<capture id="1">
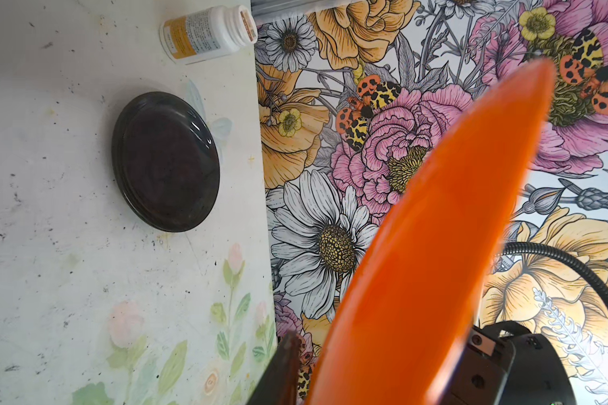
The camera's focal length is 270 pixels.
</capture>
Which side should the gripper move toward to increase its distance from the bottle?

right

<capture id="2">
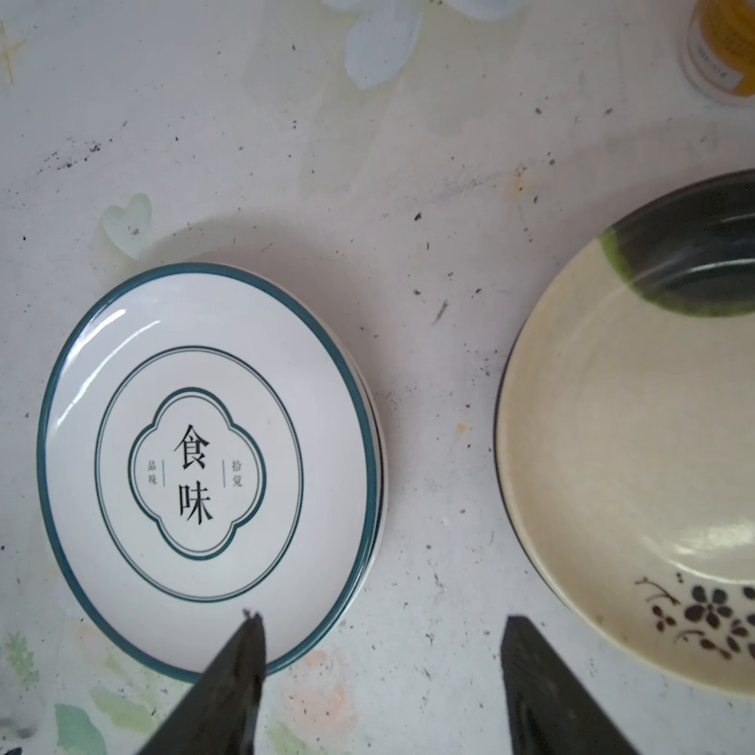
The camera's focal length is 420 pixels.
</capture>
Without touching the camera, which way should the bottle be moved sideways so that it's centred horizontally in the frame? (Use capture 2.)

left

